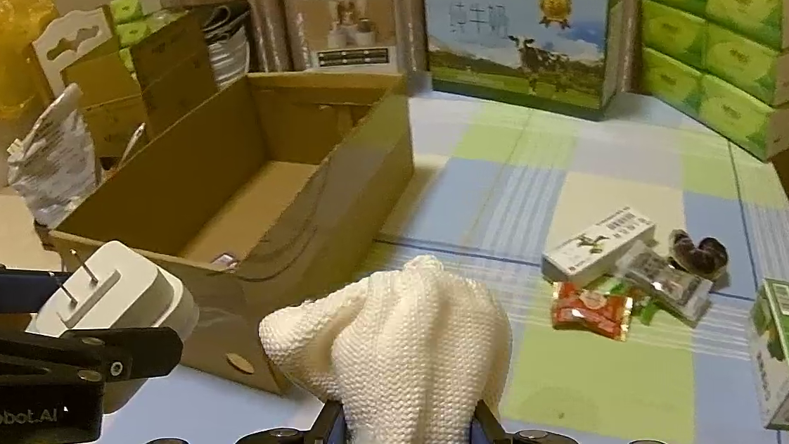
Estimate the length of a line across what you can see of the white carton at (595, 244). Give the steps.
True size: about 4.8 cm
Edges: (586, 227), (611, 271)
Size in the image = sqrt((611 - 586)^2 + (271 - 227)^2) = 51 px
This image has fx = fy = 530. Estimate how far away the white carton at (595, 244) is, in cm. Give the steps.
Distance = focal length * true size / size in the image = 530 * 4.8 / 51 = 49.9 cm
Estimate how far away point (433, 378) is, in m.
0.12
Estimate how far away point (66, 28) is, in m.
1.25
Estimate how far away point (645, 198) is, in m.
0.56
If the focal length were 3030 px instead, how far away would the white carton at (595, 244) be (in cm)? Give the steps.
Distance = focal length * true size / size in the image = 3030 * 4.8 / 51 = 285.2 cm
